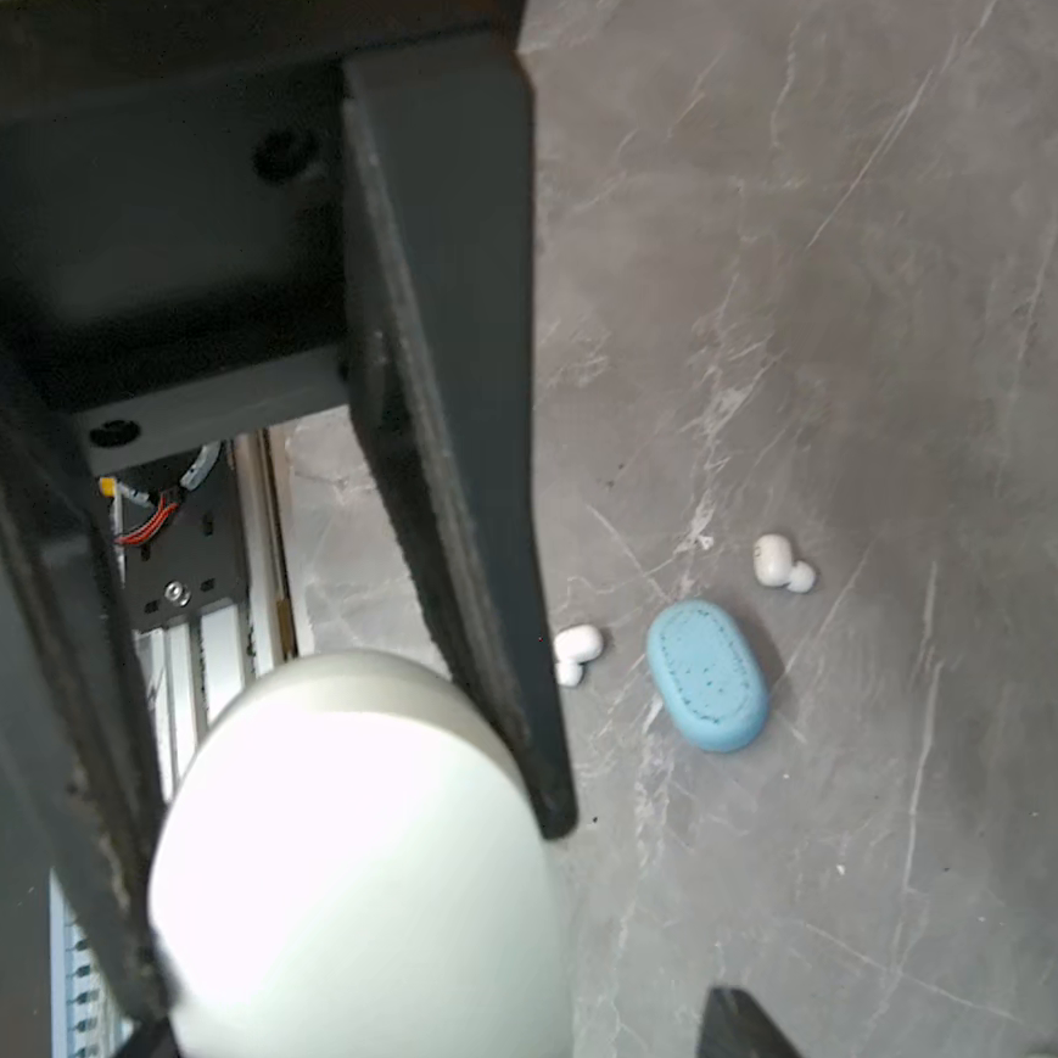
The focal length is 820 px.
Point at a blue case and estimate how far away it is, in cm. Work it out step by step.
Position in the image: (706, 678)
Endpoints: (661, 696), (755, 656)
Apparent span = sqrt((755 - 661)^2 + (696 - 656)^2) = 102 px
Real span: about 3.9 cm
Distance = focal length * real span / apparent span = 820 * 3.9 / 102 = 31.4 cm
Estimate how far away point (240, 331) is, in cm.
11.9
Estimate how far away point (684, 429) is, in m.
0.396
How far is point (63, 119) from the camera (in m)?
0.077
